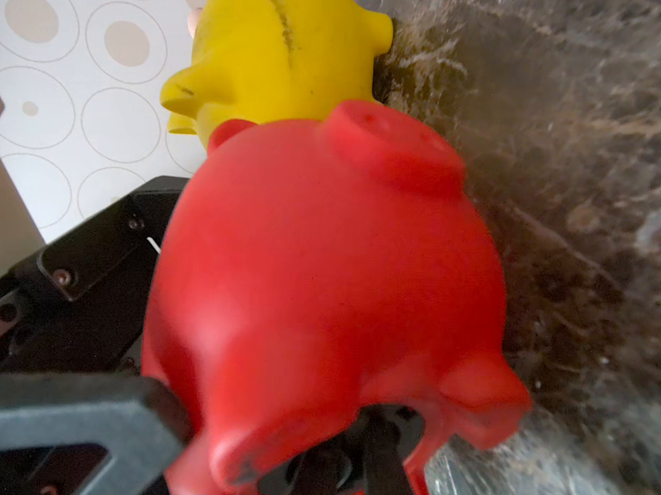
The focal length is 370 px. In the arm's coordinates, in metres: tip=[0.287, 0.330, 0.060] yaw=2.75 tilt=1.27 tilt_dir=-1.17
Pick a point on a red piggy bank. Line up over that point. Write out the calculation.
Red piggy bank: pixel (329, 290)
Going straight down, the gripper lands at: (352, 438)
Offset right in the image ~ 0.032 m, after correcting for the viewing angle (in raw pixels, the point is left of the landing spot)
Offset up in the image ~ 0.032 m
Image right, in the arm's axes = (cos(yaw), sin(yaw)) = (cos(2.75), sin(2.75)) = (-0.924, 0.382)
Image up, in the arm's axes = (-sin(yaw), cos(yaw)) = (-0.382, -0.924)
Move = offset right * image right + offset up * image up = 0.032 * (-0.924, 0.382) + 0.032 * (-0.382, -0.924) = (-0.042, -0.017) m
Target = tip + move = (0.287, 0.330) + (-0.042, -0.017) = (0.245, 0.313) m
Length of the move = sqrt((-0.042)**2 + (-0.017)**2) = 0.045 m
Lined up to begin with (within 0.02 m)? 0.045 >= 0.02, so no
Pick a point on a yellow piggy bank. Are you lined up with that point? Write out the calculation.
Yellow piggy bank: pixel (289, 44)
Going straight down, the gripper lands at: (352, 438)
Offset right in the image ~ -0.043 m
Offset up in the image ~ 0.146 m
Image right, in the arm's axes = (cos(yaw), sin(yaw)) = (cos(2.75), sin(2.75)) = (-0.924, 0.382)
Image up, in the arm's axes = (-sin(yaw), cos(yaw)) = (-0.382, -0.924)
Move = offset right * image right + offset up * image up = -0.043 * (-0.924, 0.382) + 0.146 * (-0.382, -0.924) = (-0.016, -0.151) m
Target = tip + move = (0.287, 0.330) + (-0.016, -0.151) = (0.271, 0.179) m
Length of the move = sqrt((-0.016)**2 + (-0.151)**2) = 0.152 m
Lined up (within 0.02 m)? 0.152 >= 0.02, so no
